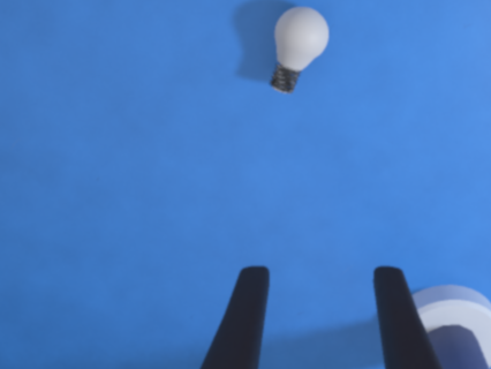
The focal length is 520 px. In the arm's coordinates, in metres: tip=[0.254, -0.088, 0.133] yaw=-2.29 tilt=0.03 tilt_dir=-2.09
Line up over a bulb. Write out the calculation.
Bulb: at (296, 45)
Going straight down, the gripper lands at: (310, 53)
Offset right in the image ≈ -0.008 m
Offset up in the image ≈ 0.006 m
Image right, in the arm's axes = (cos(yaw), sin(yaw)) = (cos(-2.29), sin(-2.29)) = (-0.659, -0.752)
Image up, in the arm's axes = (-sin(yaw), cos(yaw)) = (0.752, -0.659)
Move = offset right × image right + offset up × image up = -0.008 × (-0.659, -0.752) + 0.006 × (0.752, -0.659) = (0.010, 0.002) m
Target = tip + move = (0.254, -0.088) + (0.010, 0.002) = (0.264, -0.086) m
Length of the move = √(0.010² + 0.002²) = 0.010 m
Lined up already (within 0.02 m)? 0.010 < 0.02, so yes
